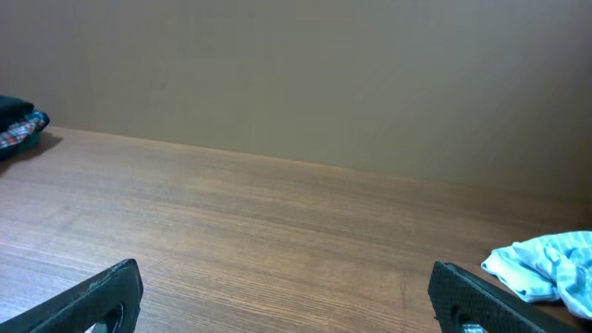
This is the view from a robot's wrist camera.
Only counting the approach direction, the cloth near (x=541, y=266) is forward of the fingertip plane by 18cm.
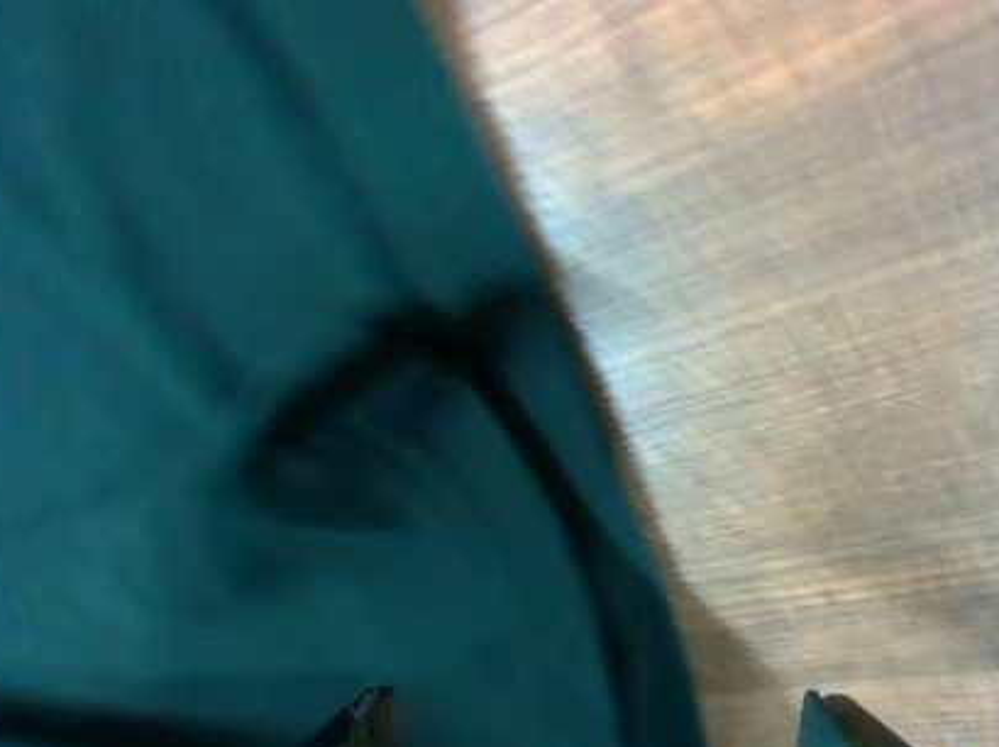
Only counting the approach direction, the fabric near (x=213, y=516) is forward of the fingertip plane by 9cm.
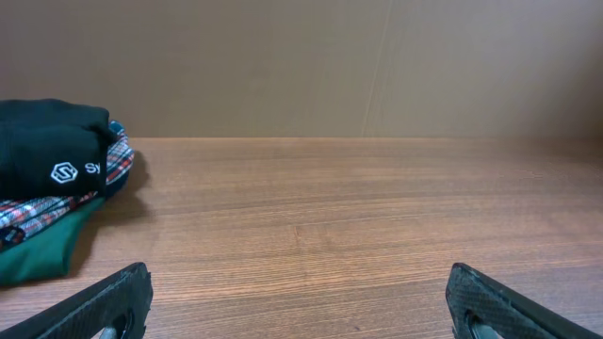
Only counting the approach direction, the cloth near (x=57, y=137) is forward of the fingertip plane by 25cm.
